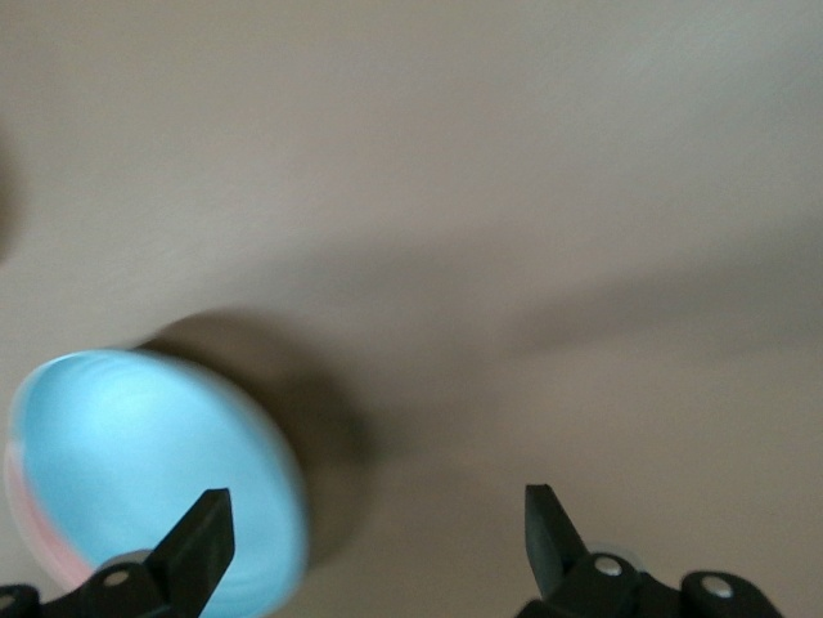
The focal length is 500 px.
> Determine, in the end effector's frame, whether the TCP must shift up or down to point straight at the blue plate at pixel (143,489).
You'd move down.
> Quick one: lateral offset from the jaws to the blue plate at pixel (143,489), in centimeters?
Around 16.8 centimeters to the left.
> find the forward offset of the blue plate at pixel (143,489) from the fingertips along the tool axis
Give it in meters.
Looks like 0.158 meters.
